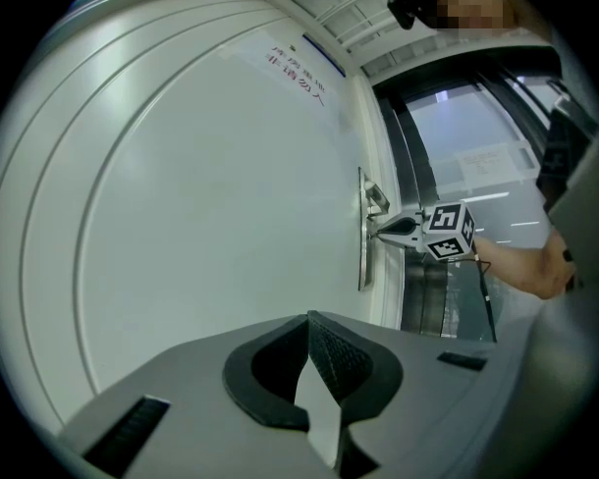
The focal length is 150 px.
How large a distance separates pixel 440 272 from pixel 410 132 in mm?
906

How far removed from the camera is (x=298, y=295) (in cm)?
20.4

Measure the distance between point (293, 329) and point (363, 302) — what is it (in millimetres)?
321

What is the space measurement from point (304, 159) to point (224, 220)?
0.174m

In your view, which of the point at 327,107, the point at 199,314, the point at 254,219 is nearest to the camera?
the point at 199,314

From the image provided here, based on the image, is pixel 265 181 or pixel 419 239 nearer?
pixel 265 181

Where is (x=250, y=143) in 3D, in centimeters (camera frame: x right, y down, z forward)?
(-6.5, -12.7, 17.3)

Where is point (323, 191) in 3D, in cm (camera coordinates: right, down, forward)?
(4.4, -8.8, 26.5)

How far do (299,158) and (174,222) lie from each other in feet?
0.668

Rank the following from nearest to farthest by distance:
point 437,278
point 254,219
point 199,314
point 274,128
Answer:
point 199,314 < point 254,219 < point 274,128 < point 437,278

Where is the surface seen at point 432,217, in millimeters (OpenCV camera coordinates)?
(242, -42, 212)

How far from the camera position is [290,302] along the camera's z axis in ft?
0.636

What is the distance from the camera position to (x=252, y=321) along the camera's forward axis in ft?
0.512

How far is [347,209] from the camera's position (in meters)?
0.316

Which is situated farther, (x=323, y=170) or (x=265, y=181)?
(x=323, y=170)

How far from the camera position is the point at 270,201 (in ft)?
0.618

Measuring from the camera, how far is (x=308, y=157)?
246 millimetres

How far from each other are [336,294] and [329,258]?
7.3 centimetres

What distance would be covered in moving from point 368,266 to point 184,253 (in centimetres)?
37.2

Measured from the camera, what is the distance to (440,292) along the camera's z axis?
0.502 meters

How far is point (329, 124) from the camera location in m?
0.310

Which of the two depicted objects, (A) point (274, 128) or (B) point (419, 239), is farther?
(B) point (419, 239)

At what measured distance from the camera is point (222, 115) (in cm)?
14.6
